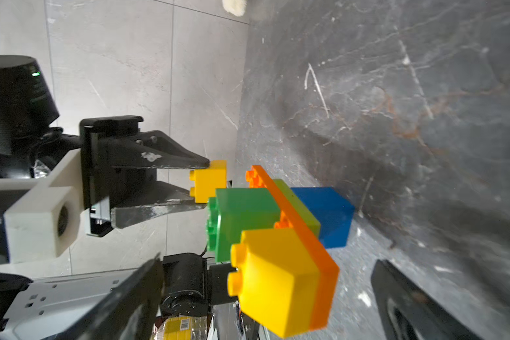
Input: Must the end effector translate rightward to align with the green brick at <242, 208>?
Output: Nope
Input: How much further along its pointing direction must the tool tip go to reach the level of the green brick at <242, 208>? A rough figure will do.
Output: 43 mm
